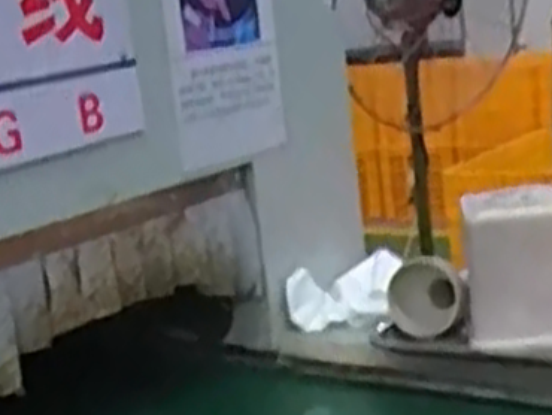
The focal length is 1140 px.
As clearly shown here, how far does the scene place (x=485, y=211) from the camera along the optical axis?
3.919 ft

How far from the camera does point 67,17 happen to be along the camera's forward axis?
103.3 cm

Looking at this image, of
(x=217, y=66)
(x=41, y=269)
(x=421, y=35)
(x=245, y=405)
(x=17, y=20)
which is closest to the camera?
(x=17, y=20)

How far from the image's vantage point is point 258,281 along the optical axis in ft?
4.460

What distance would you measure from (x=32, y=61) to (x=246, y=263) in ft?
1.414

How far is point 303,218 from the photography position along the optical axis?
1.416 meters

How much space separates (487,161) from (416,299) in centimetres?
120.1

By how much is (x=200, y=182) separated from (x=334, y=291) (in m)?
0.287

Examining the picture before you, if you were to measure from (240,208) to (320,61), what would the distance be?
21.7 centimetres

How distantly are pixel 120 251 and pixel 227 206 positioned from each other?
0.557 ft

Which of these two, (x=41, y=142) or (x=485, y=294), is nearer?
(x=41, y=142)

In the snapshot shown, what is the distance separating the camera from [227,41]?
1.235 m

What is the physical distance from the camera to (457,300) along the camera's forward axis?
1297 millimetres

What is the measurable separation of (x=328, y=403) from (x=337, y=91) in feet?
1.268

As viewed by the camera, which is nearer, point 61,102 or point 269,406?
point 61,102

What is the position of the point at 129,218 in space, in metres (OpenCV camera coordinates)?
(-0.151, 0.011, 1.165)

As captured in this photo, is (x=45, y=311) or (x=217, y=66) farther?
(x=217, y=66)

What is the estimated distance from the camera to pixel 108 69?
1084mm

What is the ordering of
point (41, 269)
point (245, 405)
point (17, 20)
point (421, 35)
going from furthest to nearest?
point (421, 35) > point (245, 405) > point (41, 269) > point (17, 20)

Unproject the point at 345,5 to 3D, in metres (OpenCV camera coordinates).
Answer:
(0.145, -0.425, 2.429)

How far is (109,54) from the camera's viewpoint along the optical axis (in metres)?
1.082

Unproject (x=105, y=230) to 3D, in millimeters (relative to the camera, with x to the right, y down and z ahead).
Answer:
(-172, 23, 1143)

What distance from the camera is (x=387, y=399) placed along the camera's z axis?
4.416ft
